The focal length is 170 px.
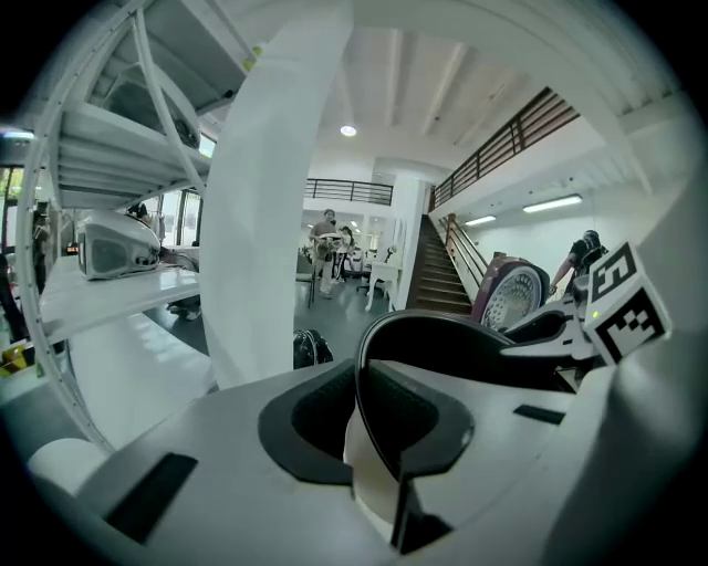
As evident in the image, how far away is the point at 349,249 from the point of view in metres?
4.29

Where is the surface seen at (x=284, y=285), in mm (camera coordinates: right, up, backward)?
(-254, -19, -551)

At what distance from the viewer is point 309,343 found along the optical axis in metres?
0.83

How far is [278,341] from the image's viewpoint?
53.8 cm

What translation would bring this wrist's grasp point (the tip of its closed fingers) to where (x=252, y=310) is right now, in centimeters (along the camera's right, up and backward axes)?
(-28.0, -2.4, -27.7)

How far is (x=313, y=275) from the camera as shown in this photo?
2.40 m

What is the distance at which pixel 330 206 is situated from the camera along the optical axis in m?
5.50

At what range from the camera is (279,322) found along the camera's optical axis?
21.17 inches

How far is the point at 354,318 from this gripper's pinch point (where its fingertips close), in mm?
2323

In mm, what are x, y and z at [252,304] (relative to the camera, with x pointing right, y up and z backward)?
(-271, -63, -387)

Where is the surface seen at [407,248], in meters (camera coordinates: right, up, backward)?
(0.702, 0.458, -2.291)

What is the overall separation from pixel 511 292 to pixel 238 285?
26.35 inches

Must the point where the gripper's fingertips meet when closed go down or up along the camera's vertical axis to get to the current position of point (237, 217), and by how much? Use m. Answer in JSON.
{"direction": "up", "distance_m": 0.208}

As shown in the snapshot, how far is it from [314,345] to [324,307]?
180.0 cm

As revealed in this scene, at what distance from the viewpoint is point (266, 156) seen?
0.33m

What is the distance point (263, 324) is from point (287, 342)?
20.6cm

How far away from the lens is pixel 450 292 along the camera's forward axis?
2.85 meters

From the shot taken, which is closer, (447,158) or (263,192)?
(263,192)

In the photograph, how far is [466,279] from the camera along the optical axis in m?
3.01

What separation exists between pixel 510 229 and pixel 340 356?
424.1 cm

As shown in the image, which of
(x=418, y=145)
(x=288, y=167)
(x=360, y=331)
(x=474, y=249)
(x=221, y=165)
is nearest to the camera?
(x=221, y=165)

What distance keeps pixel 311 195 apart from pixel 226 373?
619.9 cm

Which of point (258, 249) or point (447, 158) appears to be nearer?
point (258, 249)

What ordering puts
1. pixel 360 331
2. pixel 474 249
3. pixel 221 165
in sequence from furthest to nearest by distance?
1. pixel 474 249
2. pixel 360 331
3. pixel 221 165

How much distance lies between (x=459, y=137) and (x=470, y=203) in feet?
11.66

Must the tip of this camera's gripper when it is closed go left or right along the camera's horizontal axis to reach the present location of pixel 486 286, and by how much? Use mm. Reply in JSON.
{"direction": "right", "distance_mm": 260}
